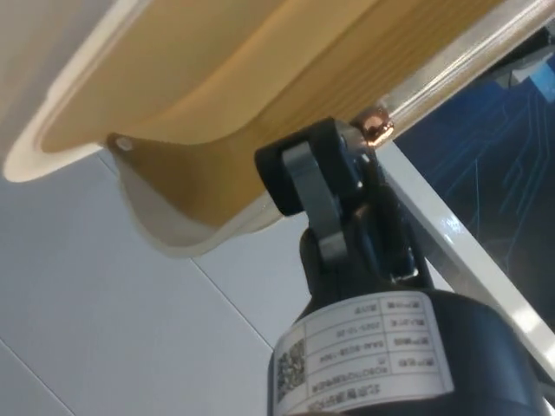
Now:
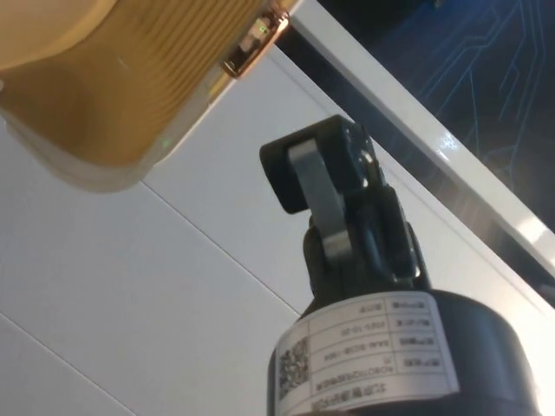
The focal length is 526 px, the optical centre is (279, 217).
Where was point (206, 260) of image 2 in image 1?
[216, 313]
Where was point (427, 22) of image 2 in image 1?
[440, 112]
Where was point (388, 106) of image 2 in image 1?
[401, 185]
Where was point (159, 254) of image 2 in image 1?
[171, 301]
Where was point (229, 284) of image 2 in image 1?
[235, 341]
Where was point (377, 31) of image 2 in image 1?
hidden
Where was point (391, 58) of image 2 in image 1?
[404, 140]
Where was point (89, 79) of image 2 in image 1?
[198, 146]
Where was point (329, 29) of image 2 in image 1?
hidden
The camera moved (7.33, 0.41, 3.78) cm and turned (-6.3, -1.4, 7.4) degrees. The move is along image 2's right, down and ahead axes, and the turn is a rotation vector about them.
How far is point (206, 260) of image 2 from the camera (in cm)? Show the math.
Match in image 1: (216, 313)
Lens distortion: small
With the camera's turn undone = (216, 313) rotated by (6.3, 1.4, -7.4) degrees = (239, 261)
Parallax in x = 239 - 206 = 33 px
Pixels from centre = 239 - 279 = -40 px
Depth = (focal length · move right - pixels from centre · move ahead) / parallax = (526 · 7.33 - (-40) · 3.78) / 33 = (3855.58 - (-151.2)) / 33 = 4006.78 / 33 = 121.4 cm
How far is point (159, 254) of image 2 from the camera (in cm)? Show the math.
Match in image 1: (171, 301)
Lens distortion: small
With the camera's turn undone = (171, 301) rotated by (6.3, 1.4, -7.4) degrees = (193, 254)
Parallax in x = 193 - 159 = 34 px
Pixels from centre = 193 - 279 = -86 px
Depth = (focal length · move right - pixels from centre · move ahead) / parallax = (526 · 7.33 - (-86) · 3.78) / 34 = (3855.58 - (-325.08)) / 34 = 4180.66 / 34 = 123.0 cm
